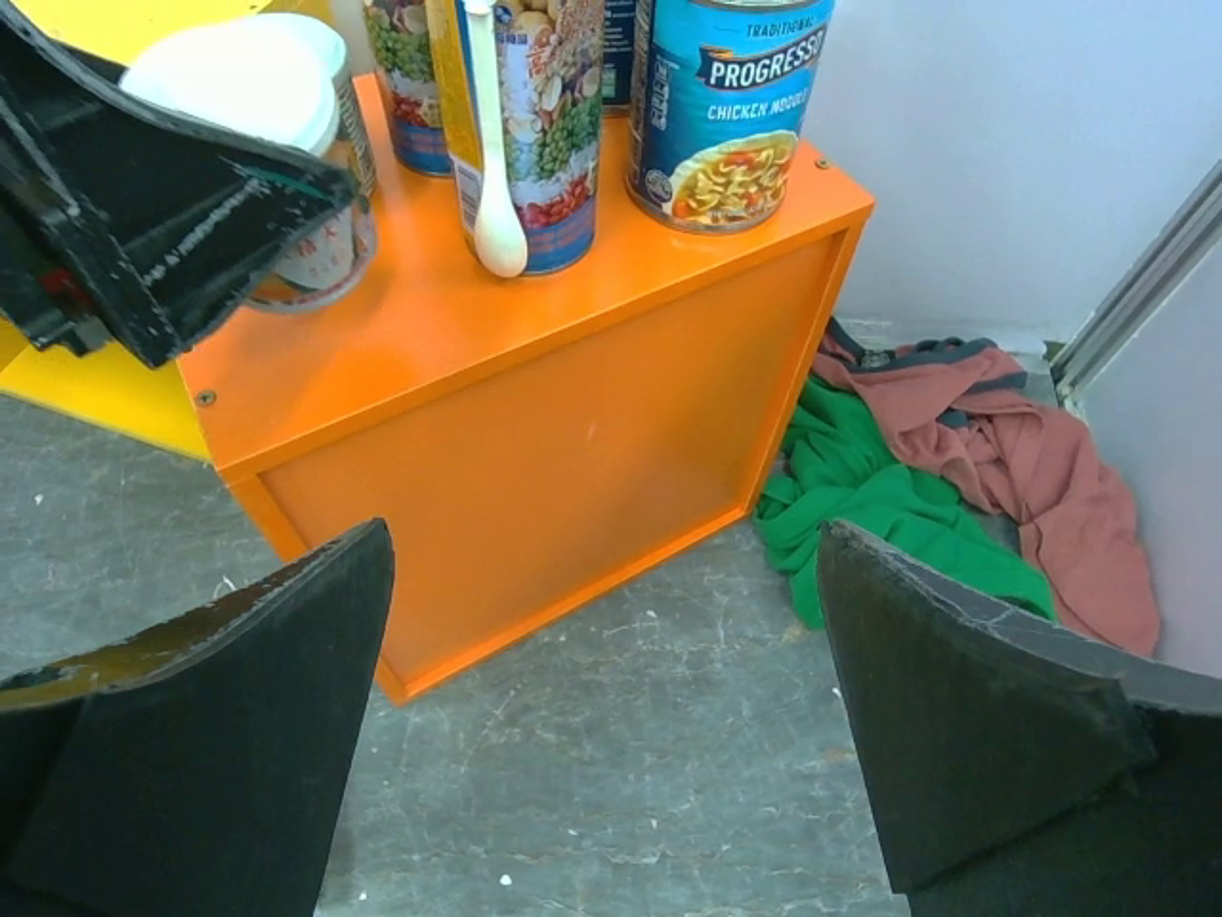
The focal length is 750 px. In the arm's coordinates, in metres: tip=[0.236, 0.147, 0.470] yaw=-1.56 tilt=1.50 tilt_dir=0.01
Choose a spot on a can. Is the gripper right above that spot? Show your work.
Can: at (722, 67)
Going straight down, the gripper lands at: (598, 853)
Offset right in the image ≈ 0.049 m
Offset up in the image ≈ 0.232 m
Image right, in the arm's axes = (cos(yaw), sin(yaw)) = (cos(-1.56), sin(-1.56)) = (0.011, -1.000)
Image up, in the arm's axes = (-sin(yaw), cos(yaw)) = (1.000, 0.011)
Move = offset right * image right + offset up * image up = 0.049 * (0.011, -1.000) + 0.232 * (1.000, 0.011) = (0.233, -0.046) m
Goal = tip + move = (0.236, 0.147) + (0.233, -0.046) = (0.469, 0.101) m
Distance to move = sqrt(0.233^2 + (-0.046)^2) = 0.237 m
Lined up (within 0.02 m)? 0.237 >= 0.02, so no
